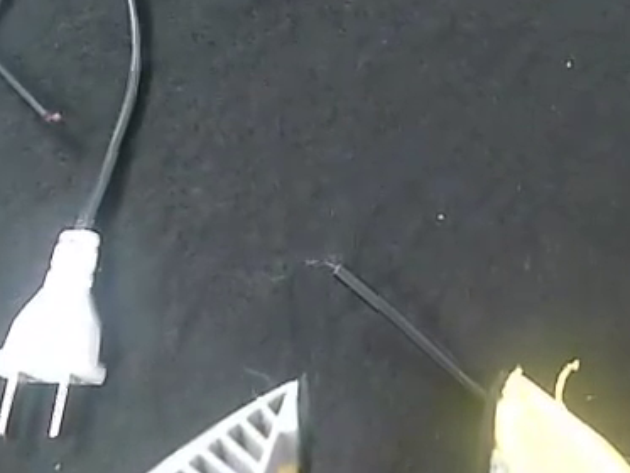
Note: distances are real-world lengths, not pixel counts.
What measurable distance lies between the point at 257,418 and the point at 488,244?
0.109 metres

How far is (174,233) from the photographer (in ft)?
0.703

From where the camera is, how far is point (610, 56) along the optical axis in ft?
0.758

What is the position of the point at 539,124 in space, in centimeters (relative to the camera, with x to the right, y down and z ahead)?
(6.6, -3.3, 22.2)

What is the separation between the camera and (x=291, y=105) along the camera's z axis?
23.2 cm

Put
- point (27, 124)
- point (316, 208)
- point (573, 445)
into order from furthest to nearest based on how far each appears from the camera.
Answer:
1. point (27, 124)
2. point (316, 208)
3. point (573, 445)

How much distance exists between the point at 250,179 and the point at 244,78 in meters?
0.037

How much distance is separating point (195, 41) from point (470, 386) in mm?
137

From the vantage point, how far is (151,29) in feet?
0.822

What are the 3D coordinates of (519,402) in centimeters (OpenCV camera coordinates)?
(2.8, 2.3, 10.4)

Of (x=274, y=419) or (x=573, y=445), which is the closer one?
(x=573, y=445)

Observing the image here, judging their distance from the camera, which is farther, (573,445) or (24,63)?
(24,63)

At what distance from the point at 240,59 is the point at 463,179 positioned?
79mm

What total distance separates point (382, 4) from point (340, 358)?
0.120 metres

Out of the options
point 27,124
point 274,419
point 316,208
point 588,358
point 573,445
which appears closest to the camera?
point 573,445

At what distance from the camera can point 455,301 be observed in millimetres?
198

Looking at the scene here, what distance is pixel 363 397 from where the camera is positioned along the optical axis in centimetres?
18.7

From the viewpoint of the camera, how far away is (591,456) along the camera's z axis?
0.090 metres

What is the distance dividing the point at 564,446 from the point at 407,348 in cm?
10.1

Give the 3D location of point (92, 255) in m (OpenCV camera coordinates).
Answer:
(-0.058, 0.005, 0.207)

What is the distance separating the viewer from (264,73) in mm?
239

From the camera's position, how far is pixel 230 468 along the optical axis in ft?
0.340

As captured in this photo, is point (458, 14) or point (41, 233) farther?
point (458, 14)
